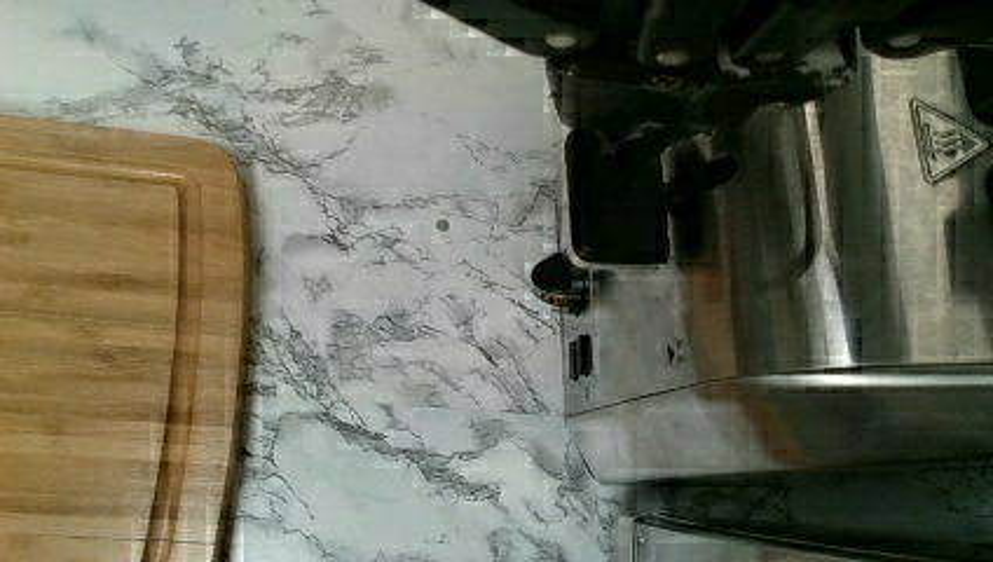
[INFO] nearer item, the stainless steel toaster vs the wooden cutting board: The stainless steel toaster
